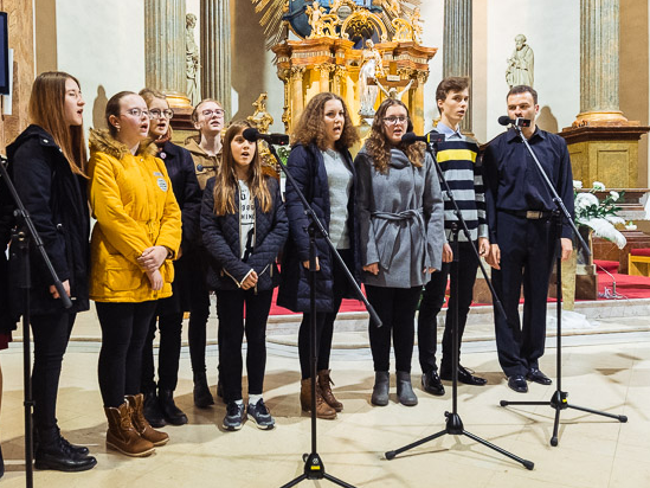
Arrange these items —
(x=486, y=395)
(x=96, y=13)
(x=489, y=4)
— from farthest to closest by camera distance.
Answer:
(x=489, y=4), (x=96, y=13), (x=486, y=395)

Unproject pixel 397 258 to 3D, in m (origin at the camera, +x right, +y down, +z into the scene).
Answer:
(0.38, 0.08, 3.73)

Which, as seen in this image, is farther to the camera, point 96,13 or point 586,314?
point 96,13

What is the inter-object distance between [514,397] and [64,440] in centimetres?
249

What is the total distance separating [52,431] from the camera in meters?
2.85

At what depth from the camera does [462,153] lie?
413cm

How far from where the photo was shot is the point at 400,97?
11.6 m

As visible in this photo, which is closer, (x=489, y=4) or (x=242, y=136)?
(x=242, y=136)

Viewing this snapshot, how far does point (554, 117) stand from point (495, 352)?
27.5ft

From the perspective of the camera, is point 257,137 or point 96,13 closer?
point 257,137

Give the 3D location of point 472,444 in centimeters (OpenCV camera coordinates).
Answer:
(68, 93, 320)

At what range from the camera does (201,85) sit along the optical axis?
11313mm

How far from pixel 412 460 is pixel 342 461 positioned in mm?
305

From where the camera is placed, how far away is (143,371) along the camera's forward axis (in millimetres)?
3490

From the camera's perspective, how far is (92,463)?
2823mm

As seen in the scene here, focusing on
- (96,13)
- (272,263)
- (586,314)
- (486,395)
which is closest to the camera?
(272,263)

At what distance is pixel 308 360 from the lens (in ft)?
12.2

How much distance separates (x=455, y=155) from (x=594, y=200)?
9.10ft

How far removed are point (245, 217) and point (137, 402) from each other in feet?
3.41

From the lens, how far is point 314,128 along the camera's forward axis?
11.9ft

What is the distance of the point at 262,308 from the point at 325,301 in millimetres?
359

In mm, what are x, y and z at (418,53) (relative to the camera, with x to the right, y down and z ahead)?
(1555, -3233, 11531)

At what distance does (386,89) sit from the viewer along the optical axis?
1140 centimetres
